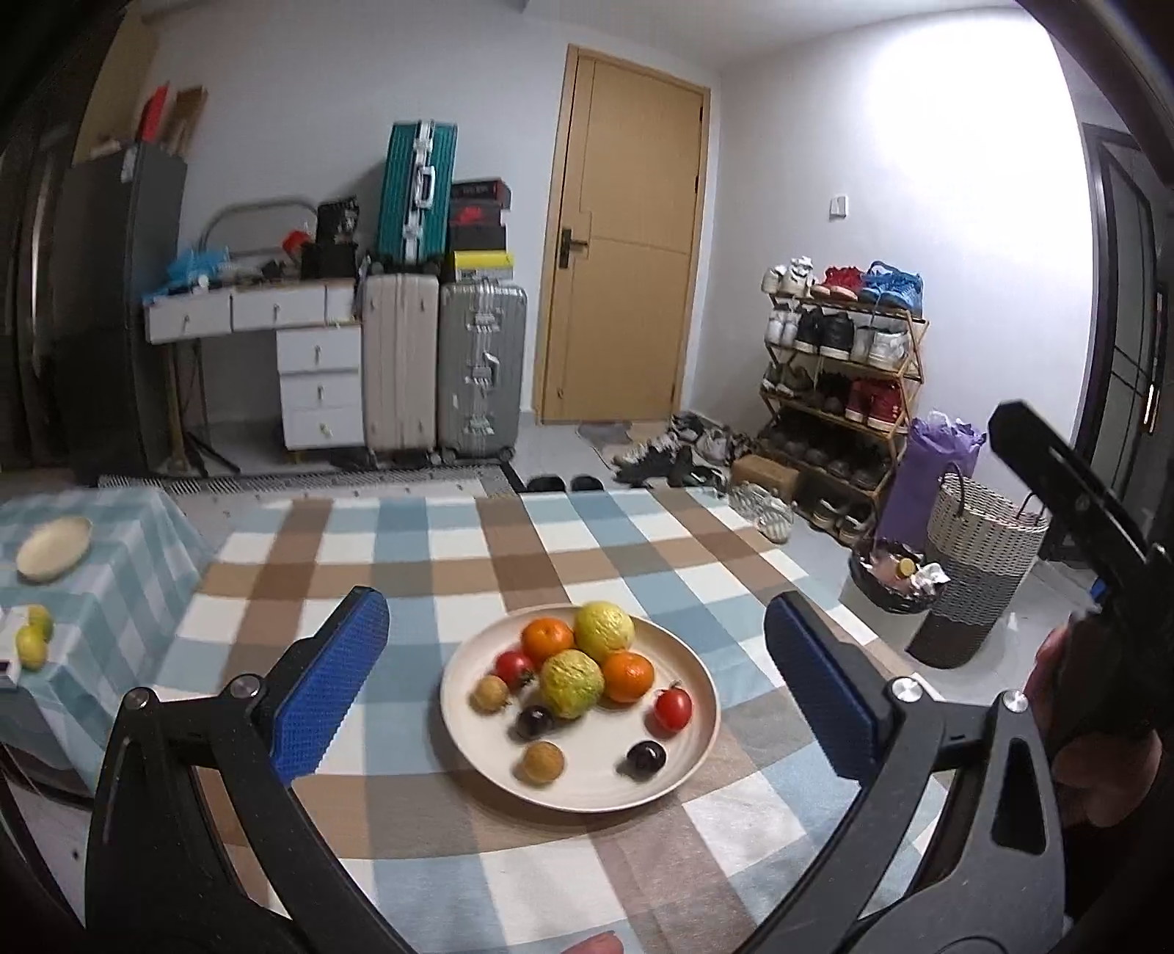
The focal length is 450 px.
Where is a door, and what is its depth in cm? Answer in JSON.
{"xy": [624, 243], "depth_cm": 229.3}
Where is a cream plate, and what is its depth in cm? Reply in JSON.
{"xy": [587, 782], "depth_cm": 24.1}
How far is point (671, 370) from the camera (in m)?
2.717
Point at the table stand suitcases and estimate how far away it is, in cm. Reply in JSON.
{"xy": [482, 373], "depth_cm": 175.3}
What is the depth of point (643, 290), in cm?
244.7
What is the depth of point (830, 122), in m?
1.461
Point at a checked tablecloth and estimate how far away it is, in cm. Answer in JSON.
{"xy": [454, 558], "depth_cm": 48.0}
